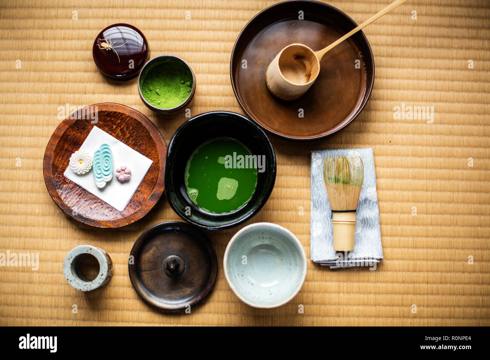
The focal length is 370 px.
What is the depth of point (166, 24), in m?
0.44
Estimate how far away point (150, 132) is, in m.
0.42
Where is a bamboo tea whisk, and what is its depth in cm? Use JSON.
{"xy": [343, 196], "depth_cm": 40.7}
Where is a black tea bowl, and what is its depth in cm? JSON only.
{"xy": [196, 138], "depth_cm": 41.4}
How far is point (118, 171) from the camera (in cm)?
41.8
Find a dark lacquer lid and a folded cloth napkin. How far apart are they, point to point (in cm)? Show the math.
Dark lacquer lid: at (173, 265), depth ~ 39.4 cm
Folded cloth napkin: at (362, 216), depth ~ 42.5 cm
Offset in the image plane ~ 21.7 cm
Depth offset = 42.5 - 39.4 = 3.1 cm
Total distance = sqrt(offset in the image plane**2 + depth offset**2) = sqrt(21.7**2 + 3.1**2) = 21.9 cm
